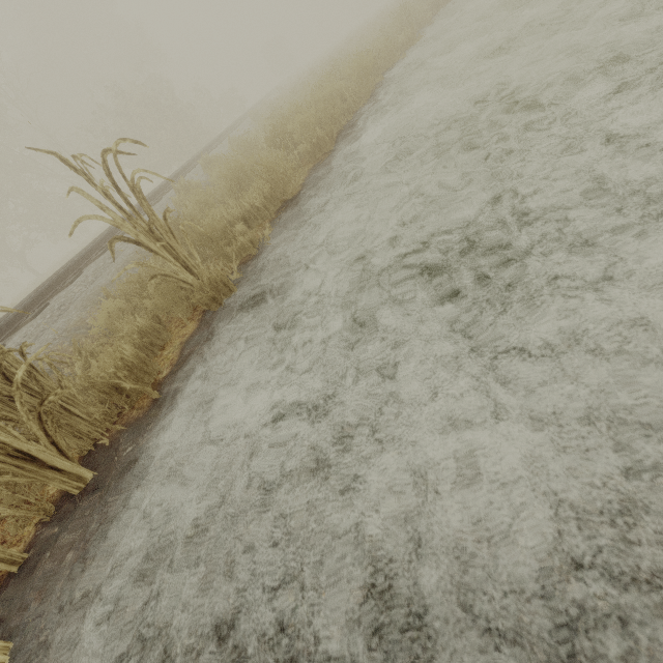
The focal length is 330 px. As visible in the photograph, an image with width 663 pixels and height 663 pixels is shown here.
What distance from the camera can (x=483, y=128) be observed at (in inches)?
130

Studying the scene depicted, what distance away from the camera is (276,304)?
9.64 ft

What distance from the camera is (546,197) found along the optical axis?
212cm

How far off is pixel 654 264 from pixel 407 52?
392 inches

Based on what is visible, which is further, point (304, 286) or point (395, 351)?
point (304, 286)

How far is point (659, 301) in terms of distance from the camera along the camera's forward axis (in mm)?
1351

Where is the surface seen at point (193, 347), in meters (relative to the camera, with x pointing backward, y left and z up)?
(-3.13, 1.31, -0.15)

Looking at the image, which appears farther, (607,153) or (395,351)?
(607,153)

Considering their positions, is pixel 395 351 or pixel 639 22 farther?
pixel 639 22

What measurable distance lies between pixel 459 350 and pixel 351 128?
222 inches

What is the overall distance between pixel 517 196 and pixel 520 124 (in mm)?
1176

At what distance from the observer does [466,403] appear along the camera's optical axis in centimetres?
148

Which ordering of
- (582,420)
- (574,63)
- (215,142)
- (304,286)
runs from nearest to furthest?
(582,420) < (304,286) < (574,63) < (215,142)

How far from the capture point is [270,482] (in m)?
1.70

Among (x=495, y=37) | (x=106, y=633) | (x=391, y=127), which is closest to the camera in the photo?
(x=106, y=633)

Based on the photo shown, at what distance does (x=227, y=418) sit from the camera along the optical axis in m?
2.23

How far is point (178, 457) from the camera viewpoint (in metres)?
2.18

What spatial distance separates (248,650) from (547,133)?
370 cm

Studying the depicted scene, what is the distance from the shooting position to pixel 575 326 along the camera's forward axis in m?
1.46

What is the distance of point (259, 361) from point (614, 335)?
80.8 inches

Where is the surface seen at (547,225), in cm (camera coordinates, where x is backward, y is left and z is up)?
(-194, -126, 62)

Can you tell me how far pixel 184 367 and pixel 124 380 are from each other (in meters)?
0.47

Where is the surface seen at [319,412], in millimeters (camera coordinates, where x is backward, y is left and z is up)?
(-1845, 66, -453)
